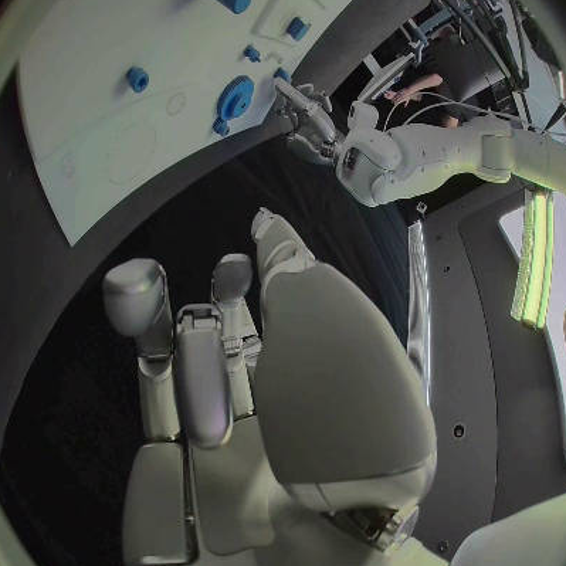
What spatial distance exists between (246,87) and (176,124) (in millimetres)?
105

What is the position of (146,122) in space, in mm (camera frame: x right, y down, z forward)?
(-138, -133, 142)

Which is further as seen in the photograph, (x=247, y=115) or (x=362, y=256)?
(x=362, y=256)

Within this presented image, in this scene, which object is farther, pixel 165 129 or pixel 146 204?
pixel 146 204

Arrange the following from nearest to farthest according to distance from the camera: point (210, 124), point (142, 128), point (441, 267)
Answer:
point (142, 128) → point (210, 124) → point (441, 267)

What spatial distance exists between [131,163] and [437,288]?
262.8 cm

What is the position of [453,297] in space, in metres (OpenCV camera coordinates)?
(1.871, 0.090, 1.600)

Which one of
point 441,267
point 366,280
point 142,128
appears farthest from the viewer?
point 441,267

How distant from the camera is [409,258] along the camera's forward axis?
8.106ft

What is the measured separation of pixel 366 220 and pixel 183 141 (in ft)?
5.552

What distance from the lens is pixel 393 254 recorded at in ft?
6.607

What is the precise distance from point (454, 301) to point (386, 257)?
2.931ft

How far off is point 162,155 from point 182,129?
37 mm

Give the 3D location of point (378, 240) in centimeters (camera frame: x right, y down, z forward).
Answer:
(92.9, -34.6, 173.0)

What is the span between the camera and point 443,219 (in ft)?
7.318

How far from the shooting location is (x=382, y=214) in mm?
2001

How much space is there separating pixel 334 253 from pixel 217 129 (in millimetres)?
984

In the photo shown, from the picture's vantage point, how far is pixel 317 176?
1206mm

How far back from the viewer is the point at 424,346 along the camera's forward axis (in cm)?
165.0

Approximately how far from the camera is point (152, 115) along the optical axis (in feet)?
0.463

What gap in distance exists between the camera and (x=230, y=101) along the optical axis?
0.216m

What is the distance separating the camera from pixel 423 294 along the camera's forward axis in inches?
78.47
